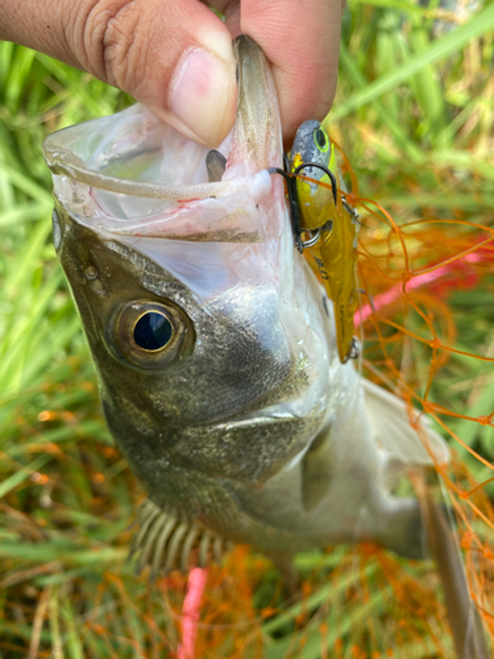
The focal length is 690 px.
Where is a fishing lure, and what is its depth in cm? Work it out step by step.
Position in the image: (327, 226)
Endpoints: (306, 123), (353, 357)
Apparent size = sqrt((353 - 306)^2 + (357 - 123)^2) = 239 px
Real size ≈ 4.9 cm
Depth = focal length * real size / apparent size = 690 * 4.9 / 239 = 14.1 cm
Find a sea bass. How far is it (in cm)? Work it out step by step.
Position in the image: (223, 343)
Endpoints: (120, 117), (318, 544)
Apparent size = sqrt((318 - 120)^2 + (544 - 117)^2) = 471 px
Real size ≈ 10.2 cm
Depth = focal length * real size / apparent size = 690 * 10.2 / 471 = 14.9 cm
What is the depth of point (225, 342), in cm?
14.4
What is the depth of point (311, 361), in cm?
15.5
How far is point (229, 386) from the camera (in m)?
0.149
